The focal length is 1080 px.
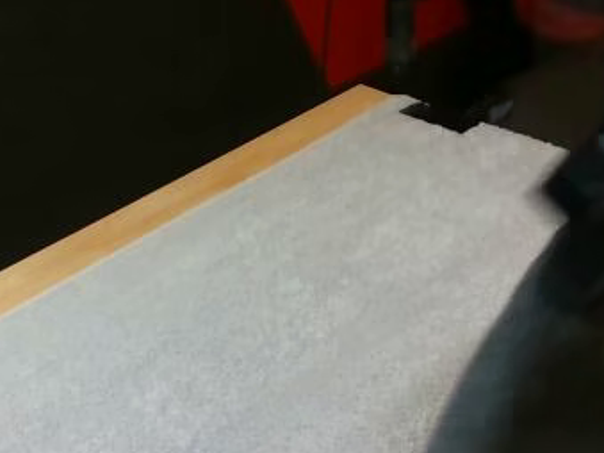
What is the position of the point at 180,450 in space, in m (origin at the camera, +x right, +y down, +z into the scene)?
(-0.064, 0.119, 0.570)

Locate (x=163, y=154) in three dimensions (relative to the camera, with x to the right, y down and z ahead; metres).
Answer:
(-0.145, -0.075, 1.138)

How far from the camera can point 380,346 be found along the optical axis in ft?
2.11

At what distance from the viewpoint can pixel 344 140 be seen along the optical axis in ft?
2.89

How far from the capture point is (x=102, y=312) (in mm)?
685

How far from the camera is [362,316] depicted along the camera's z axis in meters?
0.67

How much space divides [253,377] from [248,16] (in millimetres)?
624

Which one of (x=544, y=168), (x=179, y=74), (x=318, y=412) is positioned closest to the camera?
(x=318, y=412)

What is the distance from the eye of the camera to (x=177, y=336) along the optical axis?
0.66m

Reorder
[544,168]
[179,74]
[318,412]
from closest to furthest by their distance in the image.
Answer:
[318,412] < [544,168] < [179,74]

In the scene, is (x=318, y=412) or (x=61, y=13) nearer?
(x=318, y=412)

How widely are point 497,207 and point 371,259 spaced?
112mm

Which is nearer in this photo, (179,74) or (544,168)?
(544,168)

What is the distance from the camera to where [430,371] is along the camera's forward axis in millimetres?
621

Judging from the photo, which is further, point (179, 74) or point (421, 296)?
point (179, 74)

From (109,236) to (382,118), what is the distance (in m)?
0.26

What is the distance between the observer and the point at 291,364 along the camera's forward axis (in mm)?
630

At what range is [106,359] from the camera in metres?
0.64

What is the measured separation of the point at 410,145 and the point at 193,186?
0.18 meters

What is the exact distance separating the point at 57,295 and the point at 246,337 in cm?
13.8

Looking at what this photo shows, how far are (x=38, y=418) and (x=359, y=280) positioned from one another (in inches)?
8.86

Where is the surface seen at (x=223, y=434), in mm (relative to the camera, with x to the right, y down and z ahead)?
(-42, 112, 580)

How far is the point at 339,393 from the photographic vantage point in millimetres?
607
